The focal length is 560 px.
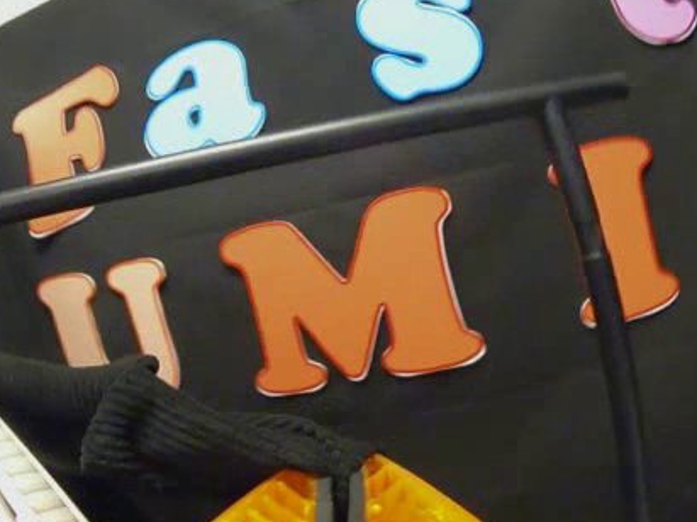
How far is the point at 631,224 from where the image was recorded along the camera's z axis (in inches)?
31.48

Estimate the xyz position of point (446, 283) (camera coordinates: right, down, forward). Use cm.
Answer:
(15.4, 4.3, 83.9)

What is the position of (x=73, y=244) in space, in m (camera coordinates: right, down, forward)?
(-0.562, -0.023, 1.010)

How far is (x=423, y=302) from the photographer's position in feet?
2.77

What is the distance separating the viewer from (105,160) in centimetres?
101.7

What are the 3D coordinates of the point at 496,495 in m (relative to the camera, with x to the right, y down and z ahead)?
(0.257, 0.476, 0.848)

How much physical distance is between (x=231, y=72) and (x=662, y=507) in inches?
49.79

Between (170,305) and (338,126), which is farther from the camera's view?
(170,305)

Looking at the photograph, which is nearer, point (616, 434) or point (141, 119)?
point (616, 434)

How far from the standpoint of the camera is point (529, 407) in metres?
0.83

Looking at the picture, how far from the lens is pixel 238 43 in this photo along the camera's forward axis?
96.1 cm

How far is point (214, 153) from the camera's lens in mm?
287

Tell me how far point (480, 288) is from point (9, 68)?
1261 millimetres

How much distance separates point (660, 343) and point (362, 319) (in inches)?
20.00

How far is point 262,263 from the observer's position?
89.1 cm

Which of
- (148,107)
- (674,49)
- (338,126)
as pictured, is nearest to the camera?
(338,126)

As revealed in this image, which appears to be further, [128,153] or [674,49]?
[128,153]

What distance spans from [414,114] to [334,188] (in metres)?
0.59

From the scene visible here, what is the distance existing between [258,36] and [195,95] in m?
0.18

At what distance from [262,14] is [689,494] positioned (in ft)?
4.44

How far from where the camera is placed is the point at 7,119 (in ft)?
3.59

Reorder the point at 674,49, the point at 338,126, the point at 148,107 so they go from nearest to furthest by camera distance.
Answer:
the point at 338,126, the point at 674,49, the point at 148,107

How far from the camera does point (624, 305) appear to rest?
802mm
